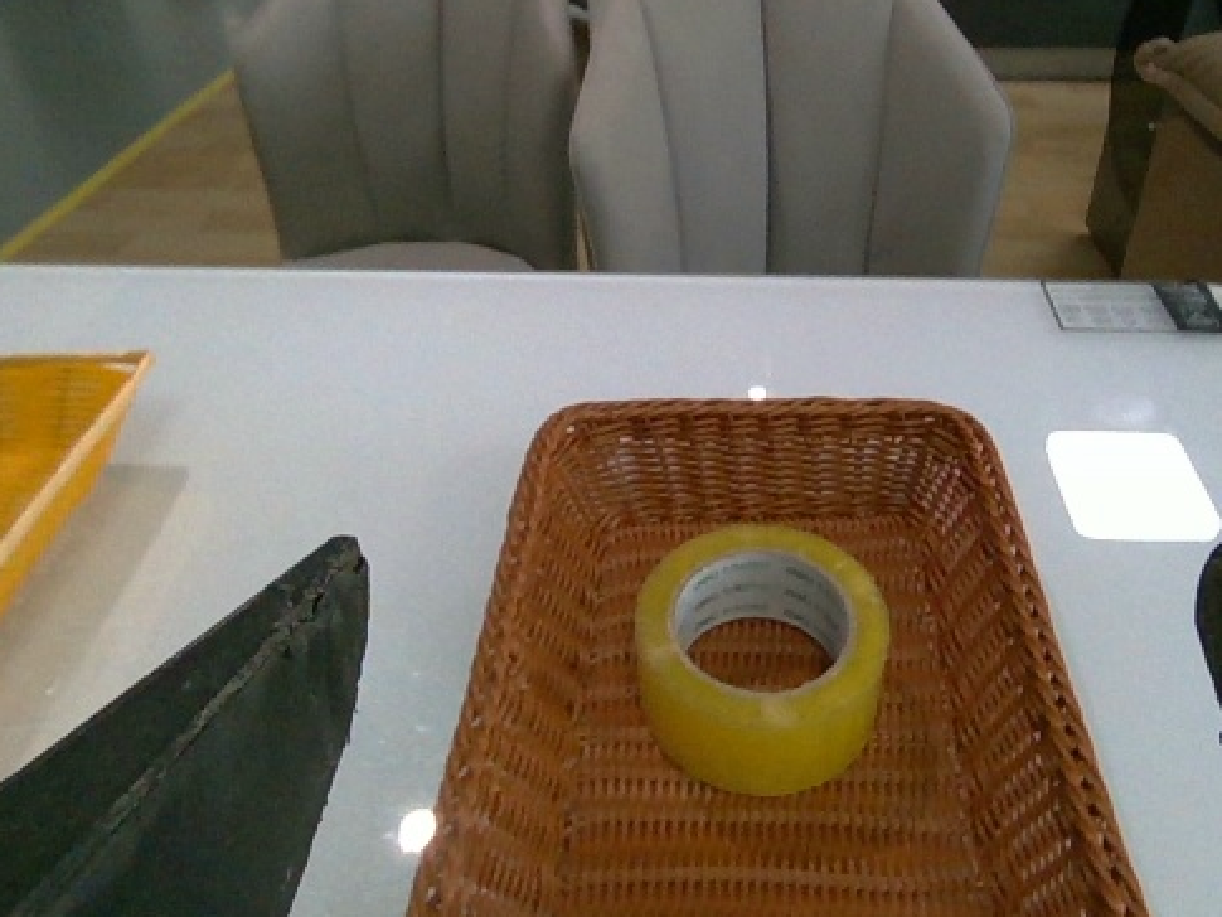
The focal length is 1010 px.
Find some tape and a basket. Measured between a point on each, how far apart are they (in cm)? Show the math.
Tape: at (747, 741), depth ≈ 40.4 cm
Basket: at (971, 822), depth ≈ 41.8 cm
Difference in the image plane ≈ 10.3 cm
Depth difference = 41.8 - 40.4 = 1.4 cm
Total distance = sqrt(difference in the image plane^2 + depth difference^2) = sqrt(10.3^2 + 1.4^2) = 10.4 cm
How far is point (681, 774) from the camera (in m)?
0.44
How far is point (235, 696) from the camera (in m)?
0.07
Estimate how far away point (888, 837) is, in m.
0.41
